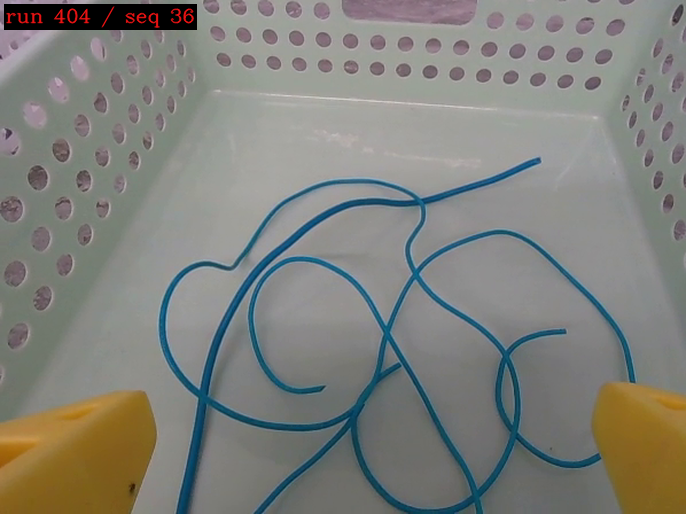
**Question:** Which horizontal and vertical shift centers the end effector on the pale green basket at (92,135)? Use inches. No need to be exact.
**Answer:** left 4 / up 1

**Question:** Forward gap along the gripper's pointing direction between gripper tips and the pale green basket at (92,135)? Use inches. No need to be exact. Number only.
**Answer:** 4

